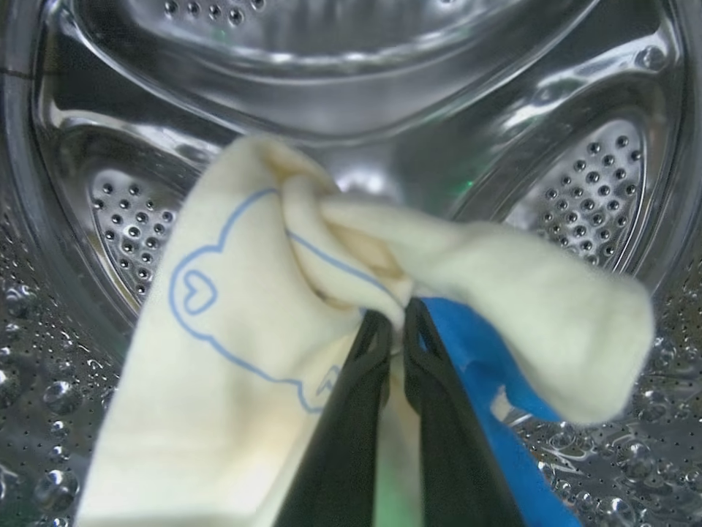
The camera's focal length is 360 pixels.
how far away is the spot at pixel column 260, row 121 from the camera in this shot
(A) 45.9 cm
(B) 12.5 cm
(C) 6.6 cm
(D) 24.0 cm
(D) 24.0 cm
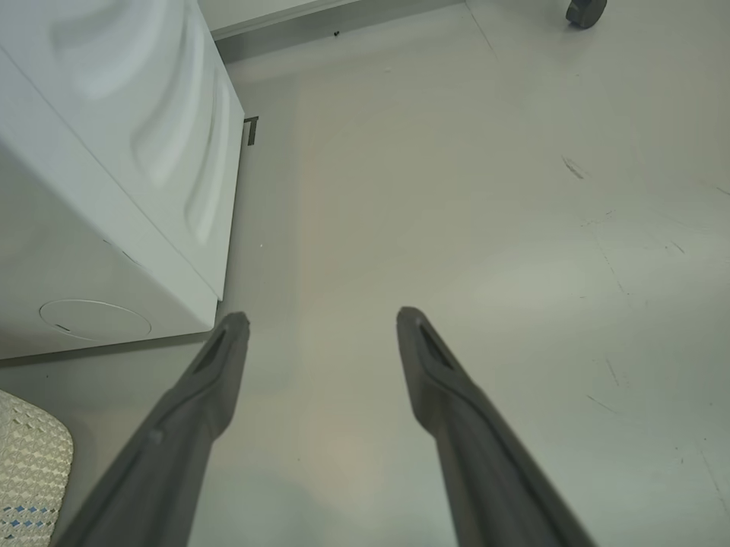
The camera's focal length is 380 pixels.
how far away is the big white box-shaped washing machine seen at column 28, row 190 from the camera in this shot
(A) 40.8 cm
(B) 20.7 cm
(B) 20.7 cm
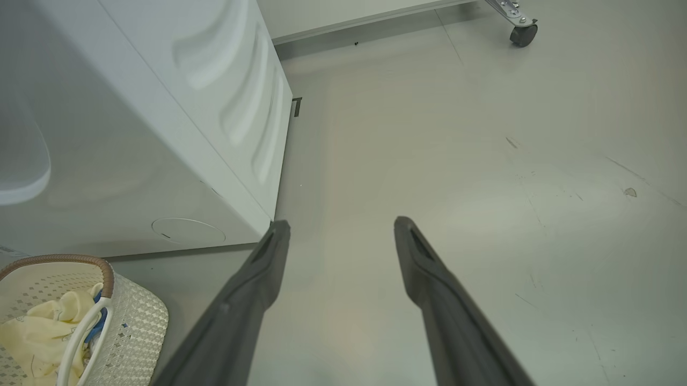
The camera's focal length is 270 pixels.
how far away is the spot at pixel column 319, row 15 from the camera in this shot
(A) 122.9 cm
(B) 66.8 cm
(B) 66.8 cm
